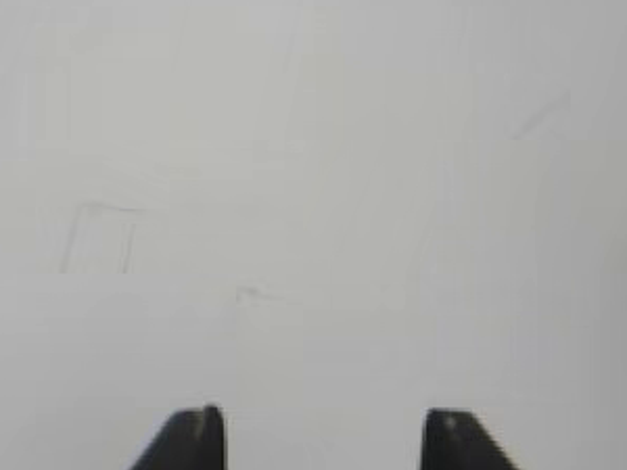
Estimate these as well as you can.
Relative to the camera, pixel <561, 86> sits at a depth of 54 cm.
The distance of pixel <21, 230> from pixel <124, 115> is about 8 cm.
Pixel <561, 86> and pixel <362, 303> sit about 19 cm from each other.
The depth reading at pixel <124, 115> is 48 cm.
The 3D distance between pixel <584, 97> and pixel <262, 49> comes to 17 cm.
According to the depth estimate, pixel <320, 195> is 46 cm from the camera.
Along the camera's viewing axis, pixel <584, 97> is 54 cm out.
